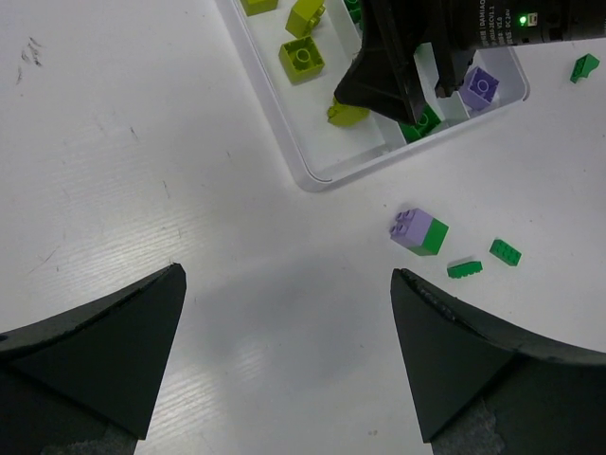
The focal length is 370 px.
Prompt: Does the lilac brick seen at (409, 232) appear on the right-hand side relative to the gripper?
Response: yes

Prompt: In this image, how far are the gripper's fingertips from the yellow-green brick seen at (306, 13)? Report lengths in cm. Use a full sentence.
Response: The yellow-green brick seen at (306, 13) lies roughly 29.2 centimeters from the fingertips.

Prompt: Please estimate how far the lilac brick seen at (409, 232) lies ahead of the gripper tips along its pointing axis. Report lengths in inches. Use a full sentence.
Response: Along where the gripper points, the separation between its tips and the lilac brick seen at (409, 232) is 5.6 inches.

